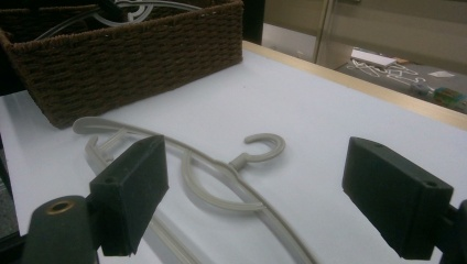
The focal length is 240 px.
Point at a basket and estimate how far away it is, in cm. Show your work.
Location: (137, 61)
Endpoints: (16, 69), (241, 58)
Apparent size = √((241 - 16)² + (69 - 58)²) = 225 px
Actual size ≈ 37.6 cm
Distance from the camera = focal length · actual size / apparent size = 240 · 37.6 / 225 = 40.1 cm
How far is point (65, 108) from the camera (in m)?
0.342
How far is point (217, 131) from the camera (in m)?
0.344
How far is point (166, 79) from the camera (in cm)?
42.5
